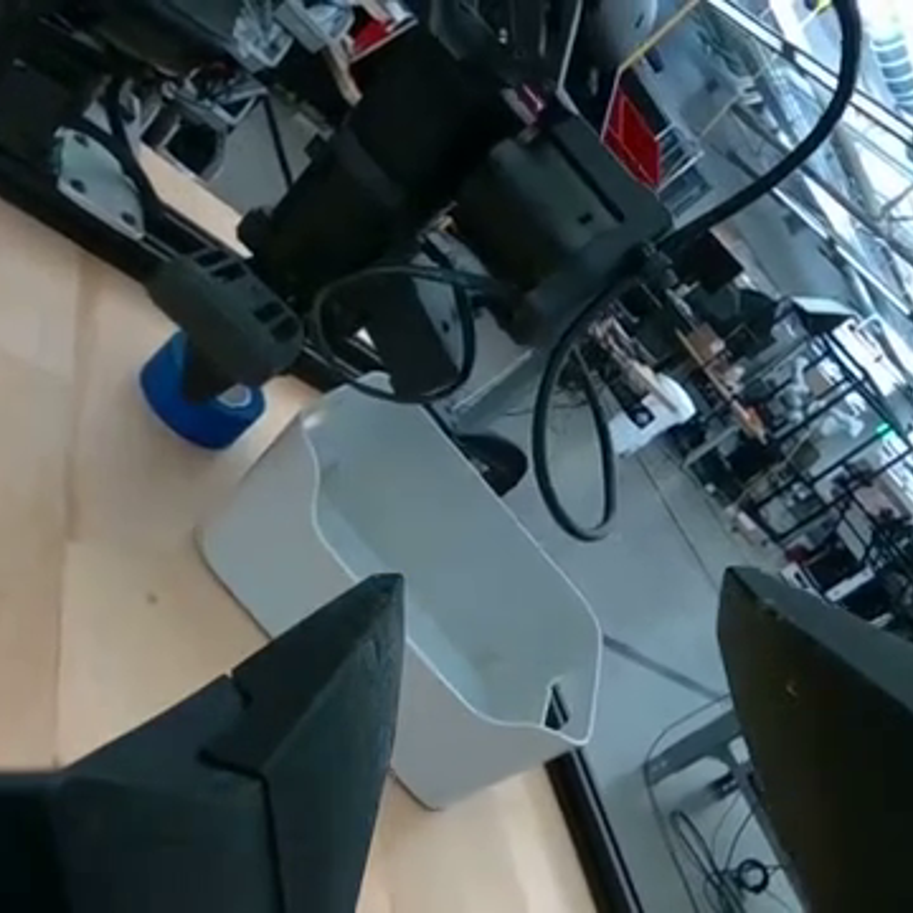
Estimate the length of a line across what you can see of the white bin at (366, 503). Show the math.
True size ≈ 18.3 cm
Edge pixels: (277, 442), (549, 759)
Size in the image = √((549 − 277)² + (759 − 442)²) = 418 px
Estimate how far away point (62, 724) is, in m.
0.264
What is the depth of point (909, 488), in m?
4.314
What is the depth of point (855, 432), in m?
4.460
